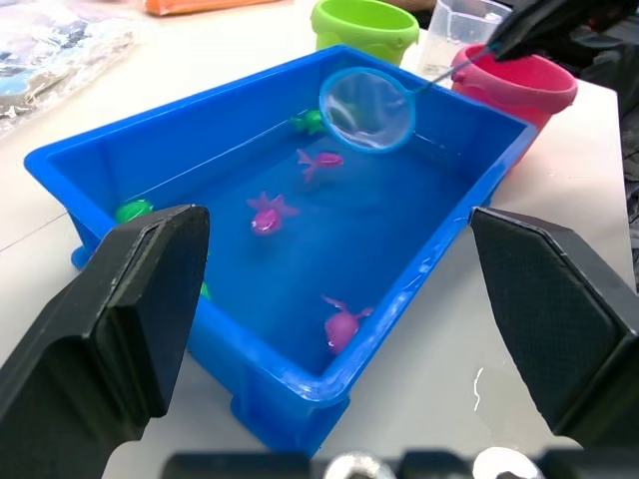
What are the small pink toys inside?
A plastic tub of water
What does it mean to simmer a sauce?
Cook it gently just below boiling
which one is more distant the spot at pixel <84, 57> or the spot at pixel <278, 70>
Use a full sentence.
Of the spot at pixel <84, 57> and the spot at pixel <278, 70>, the more distant from the viewpoint is the spot at pixel <84, 57>.
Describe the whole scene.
A rectangular basin with small toys in it sits on a pale tabletop, and a net is held over it by a dark tool. Several cups stand behind the basin, and a clear plastic bag lies off to the left. The dark gripper fingers are visible at both sides of the view.
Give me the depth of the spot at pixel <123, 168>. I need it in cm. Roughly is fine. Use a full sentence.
By my estimate, the spot at pixel <123, 168> is 23 cm from the camera.
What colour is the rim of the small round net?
The rim of the net is light blue.
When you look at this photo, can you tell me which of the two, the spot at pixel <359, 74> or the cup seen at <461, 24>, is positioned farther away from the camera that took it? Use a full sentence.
Of the spot at pixel <359, 74> and the cup seen at <461, 24>, the one farther from the camera is the cup seen at <461, 24>.
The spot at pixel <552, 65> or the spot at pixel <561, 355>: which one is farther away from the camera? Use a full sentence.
In this photo, of the spot at pixel <552, 65> and the spot at pixel <561, 355>, the more distant one is the spot at pixel <552, 65>.
